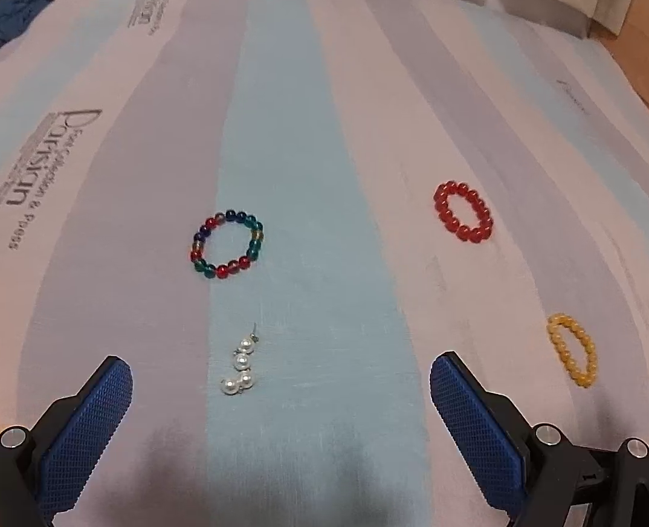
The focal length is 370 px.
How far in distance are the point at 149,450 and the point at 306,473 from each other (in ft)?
0.326

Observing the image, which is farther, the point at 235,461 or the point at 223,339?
the point at 223,339

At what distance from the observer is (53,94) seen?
43.4 cm

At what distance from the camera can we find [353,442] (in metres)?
0.220

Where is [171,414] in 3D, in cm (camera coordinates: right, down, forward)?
(-9.6, 9.8, 21.0)

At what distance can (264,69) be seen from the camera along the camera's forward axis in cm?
51.3

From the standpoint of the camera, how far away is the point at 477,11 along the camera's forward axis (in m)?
0.866

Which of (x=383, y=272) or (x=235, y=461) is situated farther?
(x=383, y=272)

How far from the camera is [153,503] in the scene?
17.4 centimetres

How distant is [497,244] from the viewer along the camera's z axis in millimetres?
343

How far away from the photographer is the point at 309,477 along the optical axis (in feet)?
0.666

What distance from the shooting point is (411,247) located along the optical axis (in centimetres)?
32.4

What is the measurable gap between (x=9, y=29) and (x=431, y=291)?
3.754 ft

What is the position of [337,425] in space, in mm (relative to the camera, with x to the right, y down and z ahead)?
(10, 104, 225)

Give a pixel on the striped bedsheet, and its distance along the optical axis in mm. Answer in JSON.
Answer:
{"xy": [344, 115], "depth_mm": 451}

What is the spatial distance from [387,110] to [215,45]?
0.340 metres

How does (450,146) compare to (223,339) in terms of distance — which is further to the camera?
(450,146)

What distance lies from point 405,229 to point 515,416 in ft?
0.886
